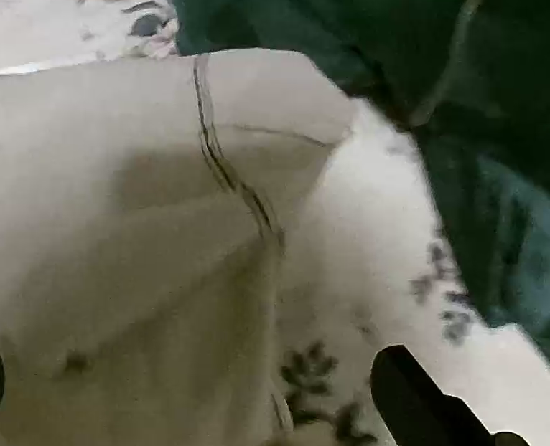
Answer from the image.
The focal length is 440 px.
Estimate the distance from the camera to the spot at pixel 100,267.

6.2 inches

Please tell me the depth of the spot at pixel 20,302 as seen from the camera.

5.6 inches

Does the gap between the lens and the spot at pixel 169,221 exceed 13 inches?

No

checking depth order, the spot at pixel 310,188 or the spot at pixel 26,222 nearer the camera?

The spot at pixel 26,222

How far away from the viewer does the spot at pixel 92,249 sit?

6.3 inches

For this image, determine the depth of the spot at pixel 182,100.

7.8 inches

